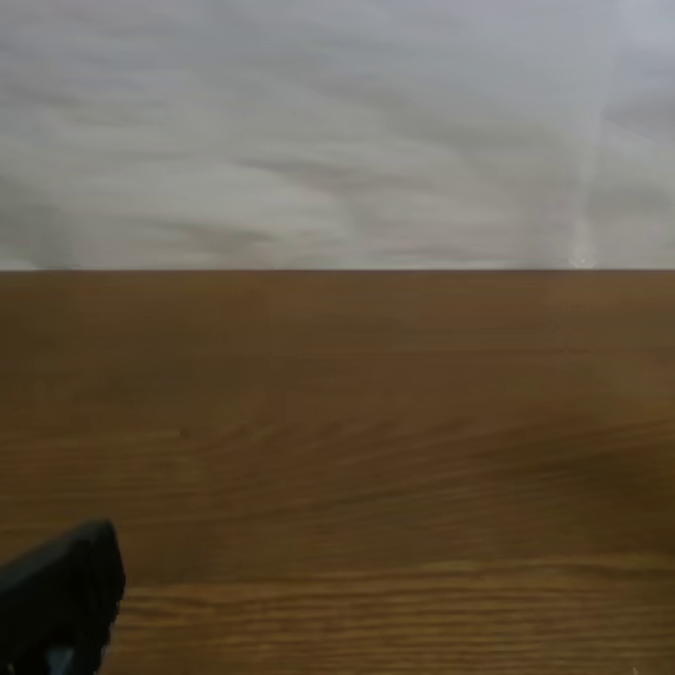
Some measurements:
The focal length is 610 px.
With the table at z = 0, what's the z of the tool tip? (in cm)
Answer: 17.6
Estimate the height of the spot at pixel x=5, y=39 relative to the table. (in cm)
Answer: 21.2
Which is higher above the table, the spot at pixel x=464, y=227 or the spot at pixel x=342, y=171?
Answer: spot at pixel x=342, y=171
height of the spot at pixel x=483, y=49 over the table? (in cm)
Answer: 21.8
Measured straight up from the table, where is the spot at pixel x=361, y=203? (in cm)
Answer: 7.2
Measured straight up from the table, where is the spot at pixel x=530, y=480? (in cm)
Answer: 0.0
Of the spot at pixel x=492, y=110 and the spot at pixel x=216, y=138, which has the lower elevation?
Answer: spot at pixel x=216, y=138
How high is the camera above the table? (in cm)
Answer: 25.4
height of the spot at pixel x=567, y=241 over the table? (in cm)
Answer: 3.4
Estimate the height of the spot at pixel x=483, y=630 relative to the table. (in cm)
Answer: 0.0
